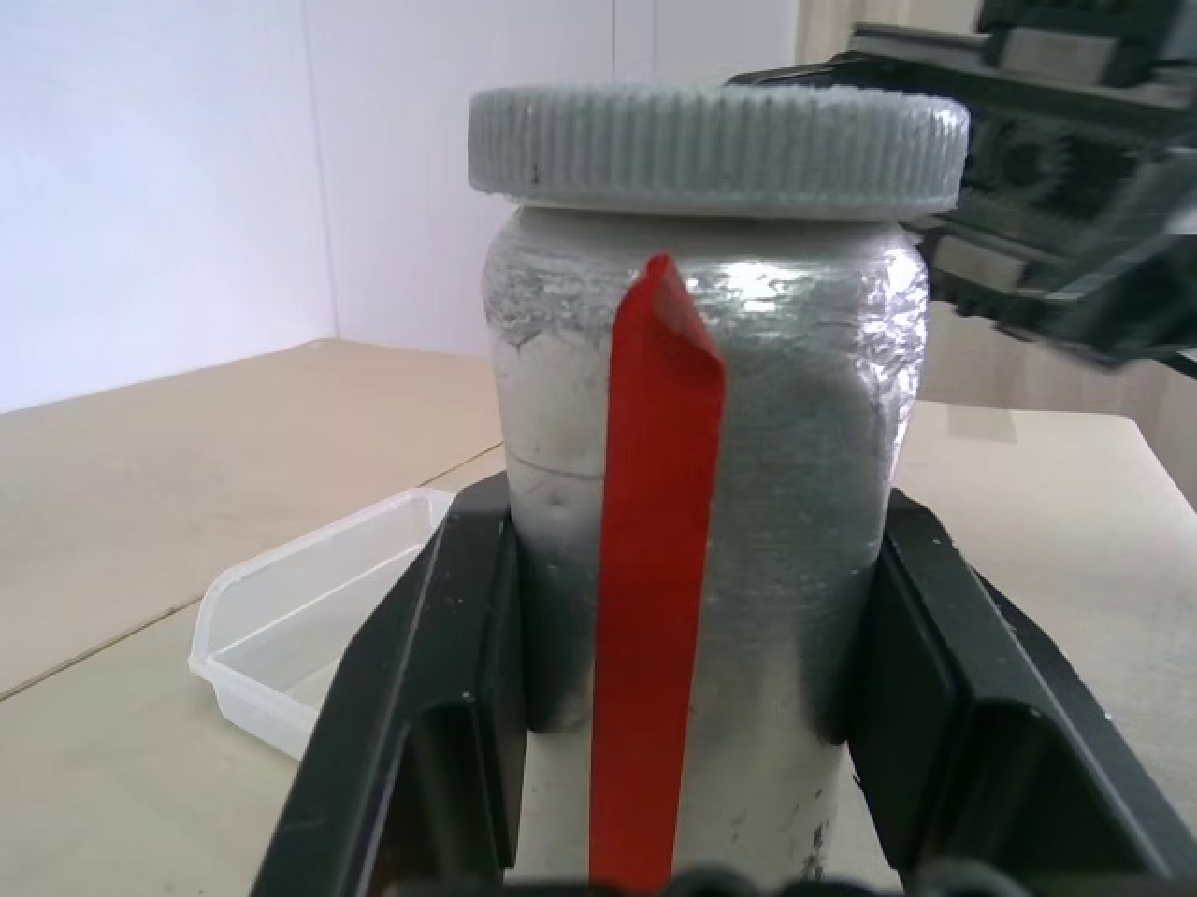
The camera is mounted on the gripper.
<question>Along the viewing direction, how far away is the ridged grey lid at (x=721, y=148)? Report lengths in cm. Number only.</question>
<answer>5.7</answer>
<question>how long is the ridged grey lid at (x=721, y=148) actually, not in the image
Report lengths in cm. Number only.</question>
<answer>4.4</answer>
